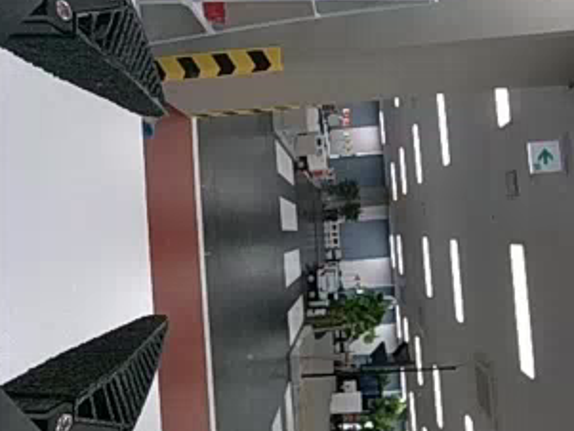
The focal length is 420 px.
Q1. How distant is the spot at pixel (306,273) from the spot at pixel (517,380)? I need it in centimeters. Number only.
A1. 595.7

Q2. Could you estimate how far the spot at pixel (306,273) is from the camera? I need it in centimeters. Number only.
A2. 964.9

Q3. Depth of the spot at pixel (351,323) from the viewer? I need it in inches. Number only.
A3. 347.7

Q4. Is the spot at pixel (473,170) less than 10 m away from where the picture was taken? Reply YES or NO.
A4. YES

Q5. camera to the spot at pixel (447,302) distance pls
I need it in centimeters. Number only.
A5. 697.4

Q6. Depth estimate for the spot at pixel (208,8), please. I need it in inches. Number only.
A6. 79.3

